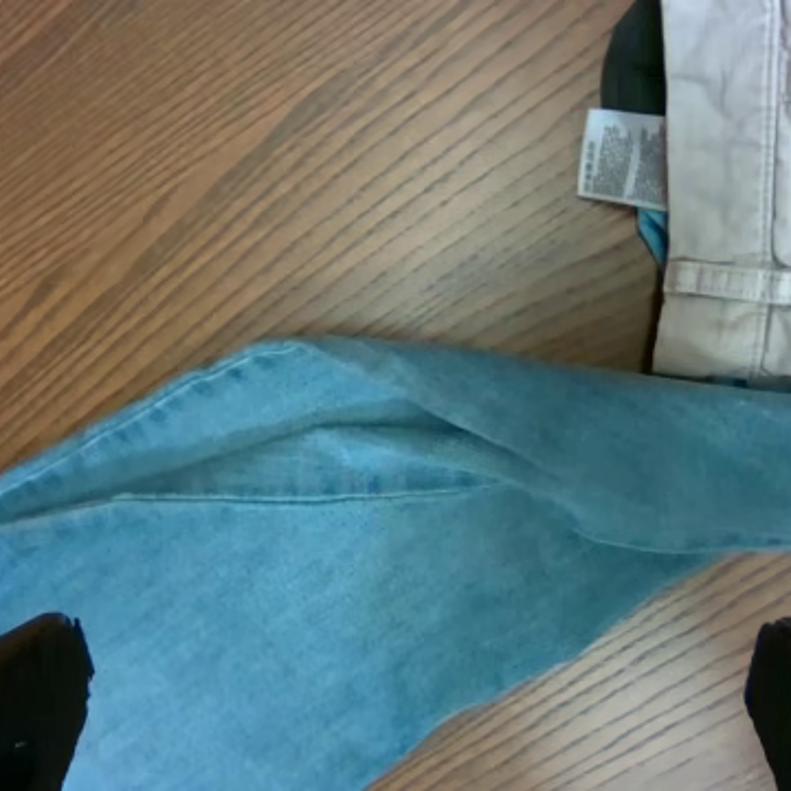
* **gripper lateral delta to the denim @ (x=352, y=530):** 34 mm to the left
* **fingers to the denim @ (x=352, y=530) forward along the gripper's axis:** 223 mm
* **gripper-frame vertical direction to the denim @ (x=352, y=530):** down
